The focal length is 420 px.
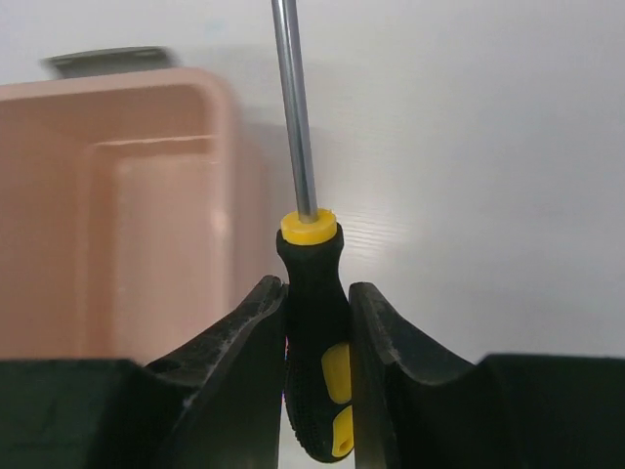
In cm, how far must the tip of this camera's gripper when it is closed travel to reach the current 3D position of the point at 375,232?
24.8

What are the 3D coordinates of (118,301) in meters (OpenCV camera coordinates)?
(-0.200, 0.069, 0.441)

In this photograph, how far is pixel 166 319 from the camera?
1.406 feet

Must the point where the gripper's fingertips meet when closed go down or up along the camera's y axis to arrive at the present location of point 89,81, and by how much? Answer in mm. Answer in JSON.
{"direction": "up", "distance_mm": 125}

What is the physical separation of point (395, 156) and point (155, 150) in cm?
23.7

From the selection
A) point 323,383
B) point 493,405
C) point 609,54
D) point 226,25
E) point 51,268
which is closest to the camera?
point 493,405

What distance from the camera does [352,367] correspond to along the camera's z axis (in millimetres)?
130

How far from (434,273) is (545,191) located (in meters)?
0.120

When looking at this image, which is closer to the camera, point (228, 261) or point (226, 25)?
point (228, 261)

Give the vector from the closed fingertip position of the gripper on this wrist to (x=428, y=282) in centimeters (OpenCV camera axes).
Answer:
(10.3, 2.6, 23.0)

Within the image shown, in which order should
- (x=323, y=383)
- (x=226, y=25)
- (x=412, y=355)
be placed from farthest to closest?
(x=226, y=25) > (x=323, y=383) > (x=412, y=355)

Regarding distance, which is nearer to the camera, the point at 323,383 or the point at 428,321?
the point at 323,383

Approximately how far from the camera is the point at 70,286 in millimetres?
412

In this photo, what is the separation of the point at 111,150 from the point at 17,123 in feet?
0.291

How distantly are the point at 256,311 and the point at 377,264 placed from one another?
0.294m

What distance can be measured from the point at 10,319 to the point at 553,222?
0.470 metres

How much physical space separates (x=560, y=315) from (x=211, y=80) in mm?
338

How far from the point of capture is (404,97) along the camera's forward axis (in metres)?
0.387

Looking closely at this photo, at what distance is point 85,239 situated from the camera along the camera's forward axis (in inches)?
16.79

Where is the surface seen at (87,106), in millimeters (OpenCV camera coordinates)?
(-173, -98, 327)

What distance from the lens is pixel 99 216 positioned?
17.16 inches

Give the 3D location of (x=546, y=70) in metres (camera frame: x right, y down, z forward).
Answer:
(0.207, -0.145, 0.361)

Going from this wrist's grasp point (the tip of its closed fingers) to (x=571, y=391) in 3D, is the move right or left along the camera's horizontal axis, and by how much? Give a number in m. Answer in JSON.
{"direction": "right", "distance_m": 0.017}

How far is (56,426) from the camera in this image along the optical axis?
3.1 cm

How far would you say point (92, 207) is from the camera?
1.416 ft

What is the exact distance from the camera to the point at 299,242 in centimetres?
12.5

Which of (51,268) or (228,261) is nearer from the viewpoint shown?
(228,261)
